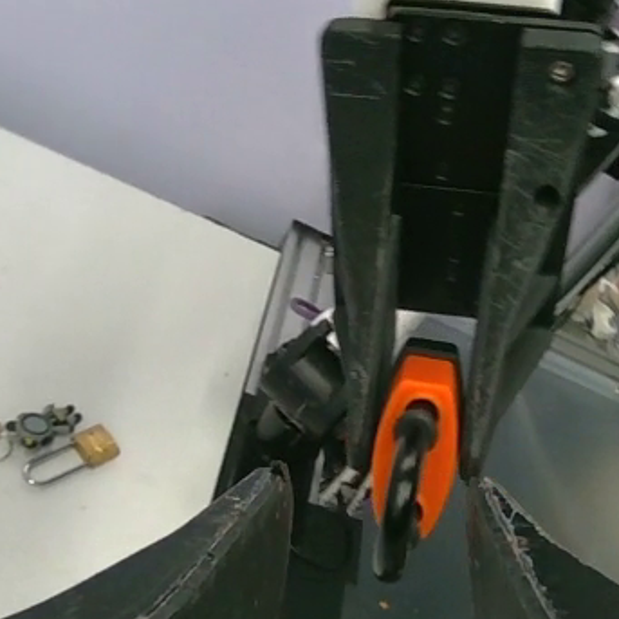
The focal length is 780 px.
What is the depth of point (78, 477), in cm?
61.1
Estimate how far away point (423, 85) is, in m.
0.222
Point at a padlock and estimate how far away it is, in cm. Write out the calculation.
Pixel: (94, 444)
Endpoints: (25, 481), (112, 438)
Span in the image = sqrt((112 - 25)^2 + (481 - 438)^2) = 97 px
Physical span ≈ 7.2 cm
Depth = focal length * physical span / span in the image = 780 * 7.2 / 97 = 57.9 cm
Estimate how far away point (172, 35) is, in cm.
75.2
